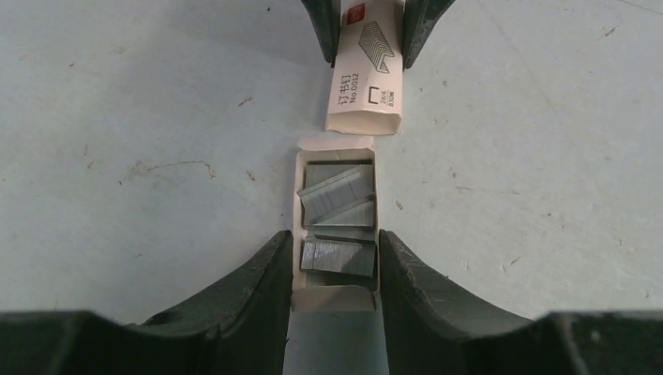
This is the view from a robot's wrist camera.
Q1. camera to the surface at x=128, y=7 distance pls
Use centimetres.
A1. 21.5 centimetres

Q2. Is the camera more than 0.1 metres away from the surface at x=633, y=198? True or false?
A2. True

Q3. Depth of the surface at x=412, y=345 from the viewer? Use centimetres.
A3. 7.8 centimetres

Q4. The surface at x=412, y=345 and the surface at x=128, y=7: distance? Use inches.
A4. 8.8 inches

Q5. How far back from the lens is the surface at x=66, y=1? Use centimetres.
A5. 22.3 centimetres

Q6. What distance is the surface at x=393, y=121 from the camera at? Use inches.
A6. 6.2 inches

